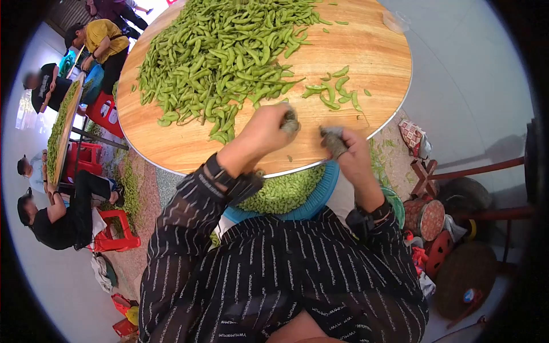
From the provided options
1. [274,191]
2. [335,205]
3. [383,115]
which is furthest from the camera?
[274,191]

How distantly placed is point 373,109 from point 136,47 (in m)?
0.957

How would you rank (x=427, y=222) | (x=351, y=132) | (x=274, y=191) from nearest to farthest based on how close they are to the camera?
1. (x=351, y=132)
2. (x=274, y=191)
3. (x=427, y=222)

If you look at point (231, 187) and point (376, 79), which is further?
point (376, 79)

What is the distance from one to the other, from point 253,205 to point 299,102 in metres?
0.366

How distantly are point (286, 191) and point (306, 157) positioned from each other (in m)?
0.261

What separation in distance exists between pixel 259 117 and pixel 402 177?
1.190 m

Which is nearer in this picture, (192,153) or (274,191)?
(192,153)

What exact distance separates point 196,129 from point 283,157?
0.205 m

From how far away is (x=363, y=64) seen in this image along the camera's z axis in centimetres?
34.9

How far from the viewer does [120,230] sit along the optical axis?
1046 mm

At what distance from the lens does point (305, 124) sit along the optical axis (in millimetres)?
340

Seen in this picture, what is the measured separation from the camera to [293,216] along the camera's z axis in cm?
51.7

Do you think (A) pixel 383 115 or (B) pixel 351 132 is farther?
(A) pixel 383 115

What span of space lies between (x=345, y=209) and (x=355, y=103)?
0.298 m

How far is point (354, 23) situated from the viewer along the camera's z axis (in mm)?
376

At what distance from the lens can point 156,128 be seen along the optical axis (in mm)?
383

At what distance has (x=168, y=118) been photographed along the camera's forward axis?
0.374m

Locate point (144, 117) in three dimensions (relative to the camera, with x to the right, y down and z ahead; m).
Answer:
(-0.368, -0.134, 0.394)

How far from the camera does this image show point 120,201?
3.555 feet

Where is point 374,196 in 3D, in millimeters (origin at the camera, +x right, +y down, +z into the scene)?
(170, 54, 251)

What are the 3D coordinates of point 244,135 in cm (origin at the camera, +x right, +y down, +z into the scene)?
(-4.3, -4.4, 26.5)

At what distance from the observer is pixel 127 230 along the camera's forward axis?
105.2 cm
